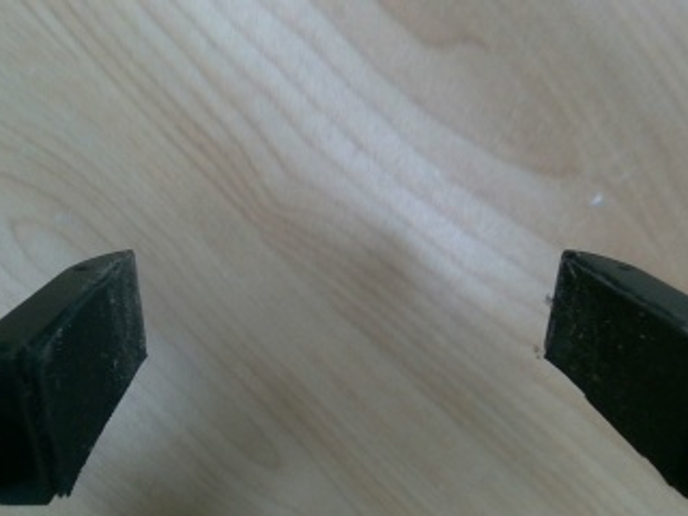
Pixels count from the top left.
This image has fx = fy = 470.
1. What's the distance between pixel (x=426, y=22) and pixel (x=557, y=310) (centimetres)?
8.9 centimetres
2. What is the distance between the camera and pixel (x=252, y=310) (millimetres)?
137 millimetres
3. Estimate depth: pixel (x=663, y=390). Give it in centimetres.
7.0 centimetres
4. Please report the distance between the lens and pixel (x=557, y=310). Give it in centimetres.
9.4 centimetres
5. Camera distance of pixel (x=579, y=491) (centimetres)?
16.2 centimetres
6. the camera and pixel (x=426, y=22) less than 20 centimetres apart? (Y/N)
Y
